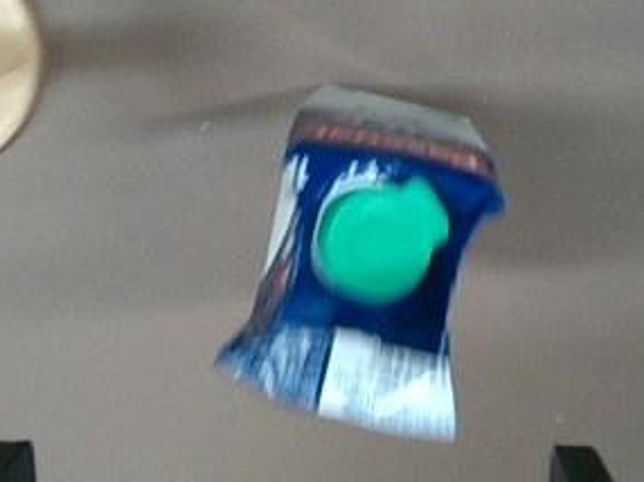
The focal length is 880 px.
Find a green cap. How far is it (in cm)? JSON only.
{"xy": [381, 230], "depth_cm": 23.7}
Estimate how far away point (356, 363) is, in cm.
24.2
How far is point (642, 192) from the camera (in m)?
0.434
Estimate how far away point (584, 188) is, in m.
0.435
